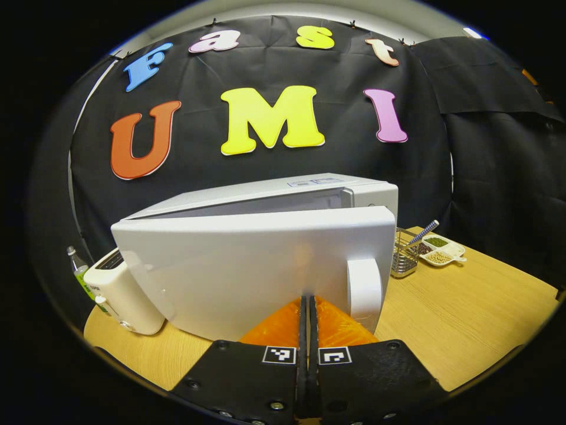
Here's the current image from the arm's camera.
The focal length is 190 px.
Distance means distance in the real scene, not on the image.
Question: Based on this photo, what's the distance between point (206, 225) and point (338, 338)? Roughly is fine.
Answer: approximately 0.12 metres

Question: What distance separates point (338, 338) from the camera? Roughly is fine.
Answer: approximately 0.08 metres

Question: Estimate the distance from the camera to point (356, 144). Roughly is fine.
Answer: approximately 0.60 metres

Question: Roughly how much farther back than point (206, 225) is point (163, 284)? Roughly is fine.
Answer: approximately 0.03 metres

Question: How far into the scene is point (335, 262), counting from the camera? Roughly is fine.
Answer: approximately 0.13 metres

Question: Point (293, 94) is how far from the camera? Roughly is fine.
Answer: approximately 0.55 metres

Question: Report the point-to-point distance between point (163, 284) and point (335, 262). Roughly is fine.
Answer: approximately 0.18 metres

